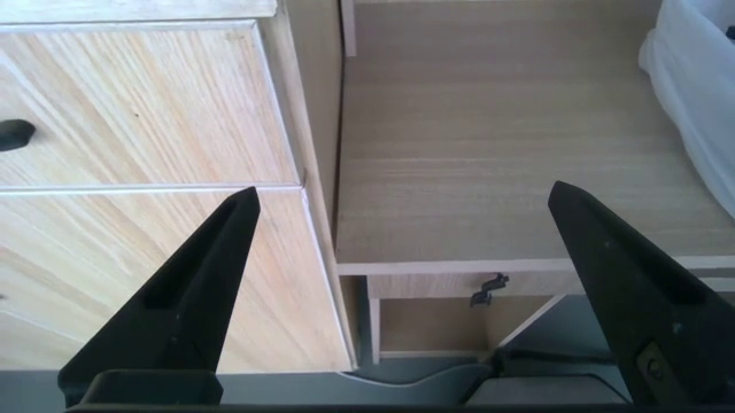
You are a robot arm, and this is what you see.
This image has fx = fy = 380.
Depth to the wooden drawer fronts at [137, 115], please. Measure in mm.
216 millimetres
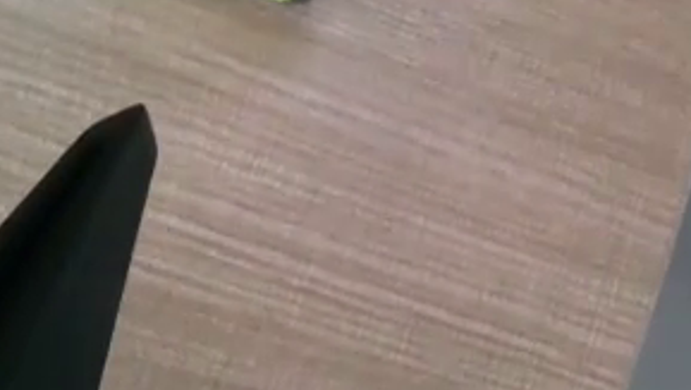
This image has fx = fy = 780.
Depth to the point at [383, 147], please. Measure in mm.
239 millimetres
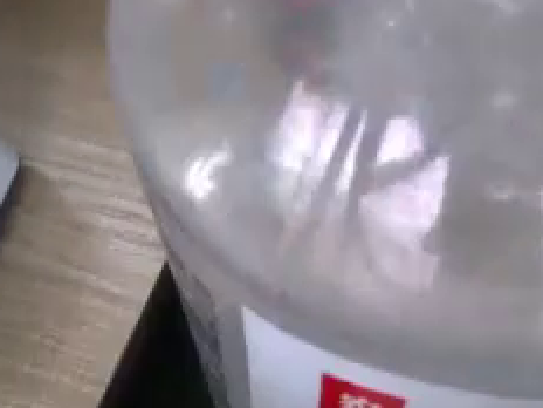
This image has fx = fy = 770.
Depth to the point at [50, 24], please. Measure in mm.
256 millimetres
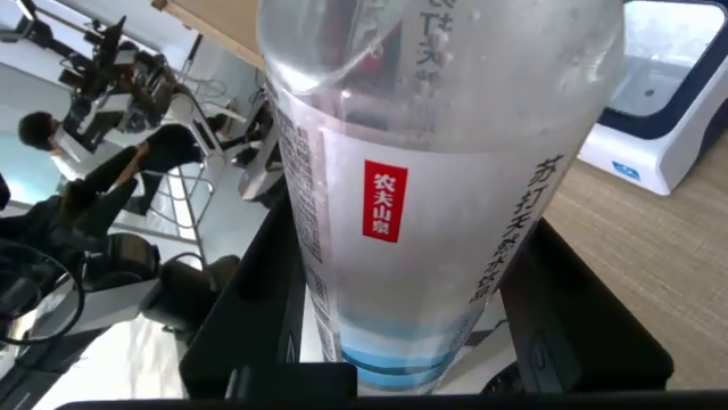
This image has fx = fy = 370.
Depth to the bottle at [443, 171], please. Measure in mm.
55 millimetres
